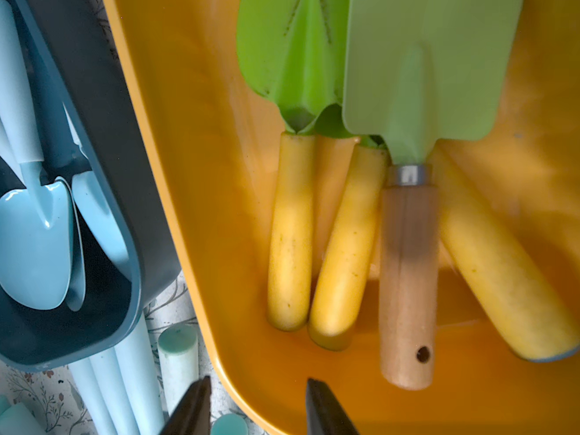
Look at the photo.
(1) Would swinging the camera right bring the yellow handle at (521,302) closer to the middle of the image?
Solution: Yes.
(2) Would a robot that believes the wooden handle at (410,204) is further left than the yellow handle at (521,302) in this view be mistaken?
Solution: No.
